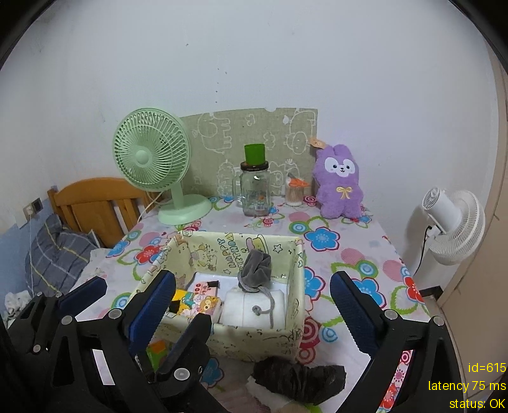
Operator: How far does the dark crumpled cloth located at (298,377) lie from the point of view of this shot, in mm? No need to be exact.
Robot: 156
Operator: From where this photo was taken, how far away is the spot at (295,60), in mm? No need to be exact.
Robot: 426
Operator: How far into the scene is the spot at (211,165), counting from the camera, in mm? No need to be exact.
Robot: 626
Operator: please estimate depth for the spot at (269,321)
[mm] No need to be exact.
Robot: 228
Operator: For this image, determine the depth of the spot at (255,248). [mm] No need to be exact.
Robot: 290
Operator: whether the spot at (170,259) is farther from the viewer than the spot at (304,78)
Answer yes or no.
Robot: no
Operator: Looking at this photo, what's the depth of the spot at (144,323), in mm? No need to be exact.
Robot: 68
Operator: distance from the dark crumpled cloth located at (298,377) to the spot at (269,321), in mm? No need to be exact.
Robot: 87
